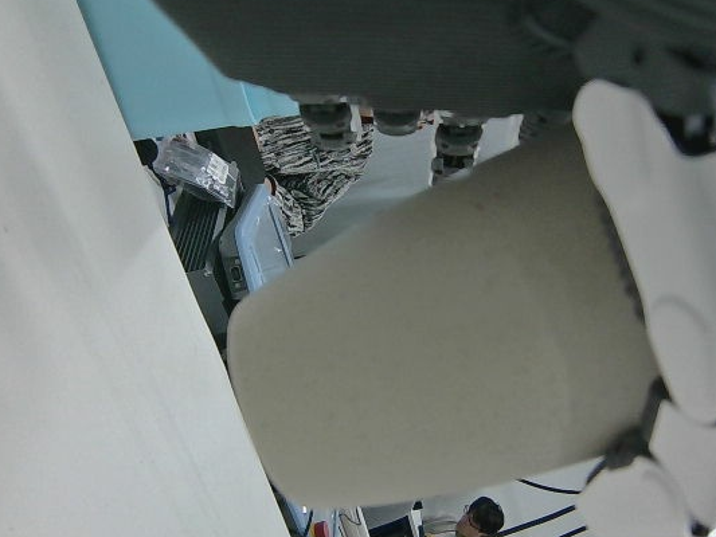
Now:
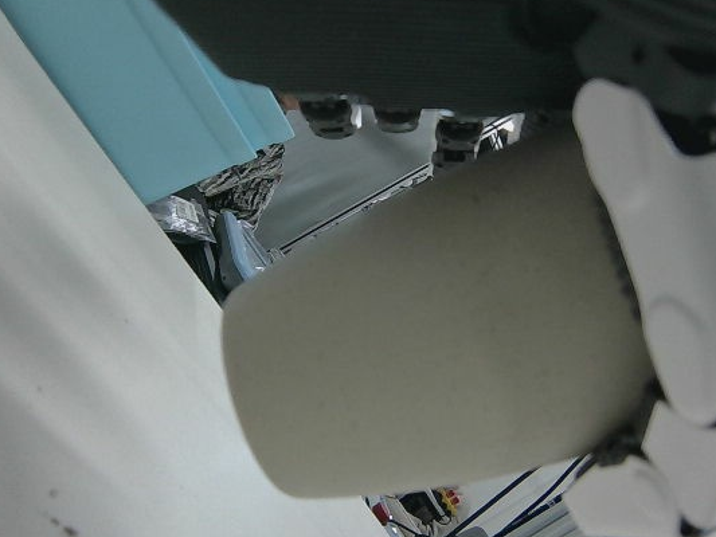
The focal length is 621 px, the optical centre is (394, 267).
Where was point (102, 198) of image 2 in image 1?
[66, 112]
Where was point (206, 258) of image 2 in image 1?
[215, 219]
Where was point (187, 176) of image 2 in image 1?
[180, 123]
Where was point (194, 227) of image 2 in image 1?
[218, 187]
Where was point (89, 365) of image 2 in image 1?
out of view
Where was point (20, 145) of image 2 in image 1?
out of view
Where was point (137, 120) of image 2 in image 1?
[145, 53]
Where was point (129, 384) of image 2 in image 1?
out of view
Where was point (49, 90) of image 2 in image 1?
out of view
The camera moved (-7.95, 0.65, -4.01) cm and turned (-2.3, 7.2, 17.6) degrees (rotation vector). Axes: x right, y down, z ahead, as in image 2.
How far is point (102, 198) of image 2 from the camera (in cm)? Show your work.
In image 1: (66, 112)
Lens distortion: small
Without the rotation = (66, 112) rotated by (2.3, -7.2, -17.6) degrees = (-83, 201)
Parallax in x = -83 - 102 = -185 px
Pixels from centre = -83 - 394 = -477 px
Depth = (focal length × move right - pixels from centre × move ahead) / parallax = (621 × (-7.95) - (-477) × (-4.01)) / (-185) = (-4936.95 - 1912.77) / (-185) = -6849.72 / (-185) = 37.0 cm
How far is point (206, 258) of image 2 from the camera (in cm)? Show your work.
In image 1: (215, 219)
Lens distortion: small
Without the rotation = (215, 219) rotated by (2.3, -7.2, -17.6) degrees = (117, 263)
Parallax in x = 117 - 206 = -89 px
Pixels from centre = 117 - 394 = -277 px
Depth = (focal length × move right - pixels from centre × move ahead) / parallax = (621 × (-7.95) - (-277) × (-4.01)) / (-89) = (-4936.95 - 1110.77) / (-89) = -6047.72 / (-89) = 68.0 cm
